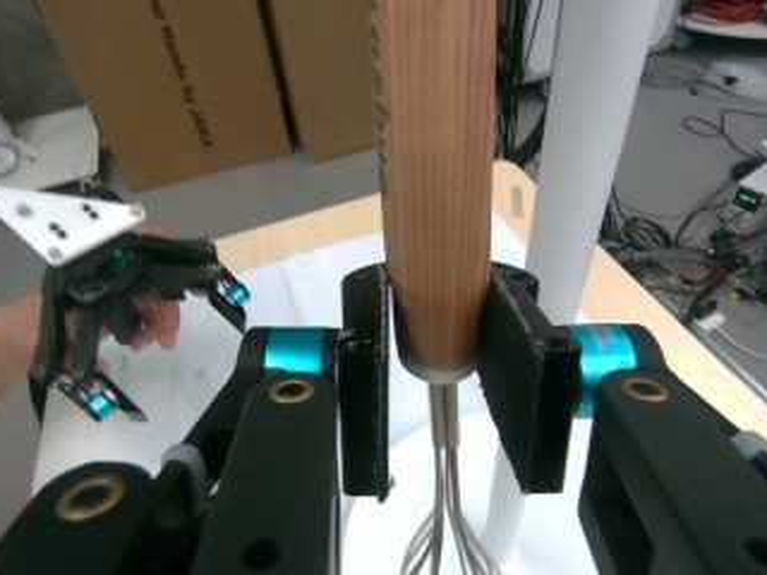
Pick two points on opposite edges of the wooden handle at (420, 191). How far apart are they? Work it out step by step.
Physical span ~ 1.8 cm
Opposite edges: (382, 191), (490, 191)
Apparent span = 490 - 382 = 108 px
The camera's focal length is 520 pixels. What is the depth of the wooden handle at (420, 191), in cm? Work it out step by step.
Distance = focal length * physical span / apparent span = 520 * 1.8 / 108 = 8.7 cm
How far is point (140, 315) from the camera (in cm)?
40.3
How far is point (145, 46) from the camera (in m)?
1.662
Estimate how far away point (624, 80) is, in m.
0.116
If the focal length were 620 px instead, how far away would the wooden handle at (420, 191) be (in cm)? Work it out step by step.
Distance = focal length * physical span / apparent span = 620 * 1.8 / 108 = 10.3 cm
